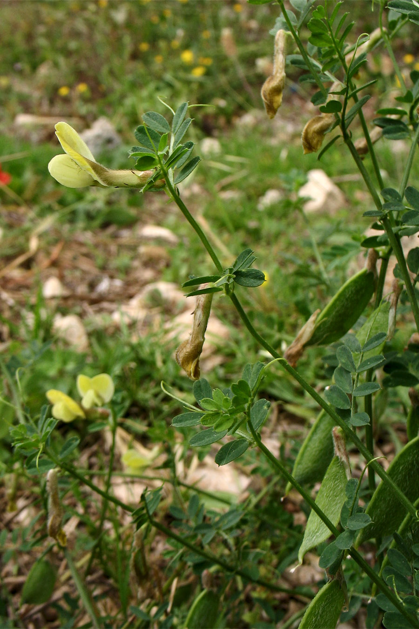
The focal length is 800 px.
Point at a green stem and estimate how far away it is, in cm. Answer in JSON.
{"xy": [222, 562], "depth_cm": 26.0}
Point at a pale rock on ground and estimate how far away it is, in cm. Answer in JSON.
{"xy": [321, 193], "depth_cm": 58.5}
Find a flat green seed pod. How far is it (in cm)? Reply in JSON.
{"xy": [314, 452], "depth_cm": 22.8}
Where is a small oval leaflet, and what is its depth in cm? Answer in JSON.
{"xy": [206, 437], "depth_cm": 20.7}
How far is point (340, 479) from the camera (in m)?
0.212
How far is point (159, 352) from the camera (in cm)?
42.9
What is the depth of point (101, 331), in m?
0.460
